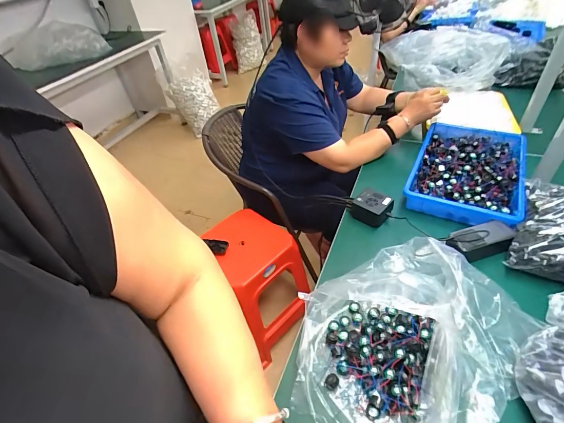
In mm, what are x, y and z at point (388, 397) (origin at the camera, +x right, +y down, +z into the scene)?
(160, 280, 477)

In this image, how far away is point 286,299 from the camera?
1559 mm

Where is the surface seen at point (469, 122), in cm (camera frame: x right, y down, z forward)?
(65.6, -30.9, 110.4)

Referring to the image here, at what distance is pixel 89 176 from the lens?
0.204m

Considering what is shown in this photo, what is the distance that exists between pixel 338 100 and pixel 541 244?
818 millimetres

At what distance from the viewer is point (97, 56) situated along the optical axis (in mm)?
2091

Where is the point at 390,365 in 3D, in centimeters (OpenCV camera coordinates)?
(17.0, 24.0, 49.3)

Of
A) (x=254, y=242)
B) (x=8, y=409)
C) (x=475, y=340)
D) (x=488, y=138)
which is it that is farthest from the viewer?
(x=254, y=242)

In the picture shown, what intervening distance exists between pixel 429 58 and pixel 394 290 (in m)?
1.362

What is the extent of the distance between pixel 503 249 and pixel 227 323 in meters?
0.638

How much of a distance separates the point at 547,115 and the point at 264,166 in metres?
0.956

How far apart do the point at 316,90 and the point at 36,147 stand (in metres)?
0.940

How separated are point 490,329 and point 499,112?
2.835 feet

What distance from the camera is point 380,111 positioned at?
3.845 ft

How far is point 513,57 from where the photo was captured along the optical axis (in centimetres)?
132.3

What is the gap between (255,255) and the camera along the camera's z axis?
1094 mm

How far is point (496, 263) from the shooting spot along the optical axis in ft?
2.161

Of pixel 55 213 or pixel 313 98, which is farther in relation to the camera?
pixel 313 98

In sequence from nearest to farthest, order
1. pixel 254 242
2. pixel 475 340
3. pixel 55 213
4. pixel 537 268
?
pixel 55 213 → pixel 475 340 → pixel 537 268 → pixel 254 242

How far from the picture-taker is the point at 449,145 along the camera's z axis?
946 millimetres

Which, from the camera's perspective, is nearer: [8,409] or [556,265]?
[8,409]

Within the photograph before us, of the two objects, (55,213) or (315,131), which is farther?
(315,131)

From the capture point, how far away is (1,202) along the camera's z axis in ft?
0.520
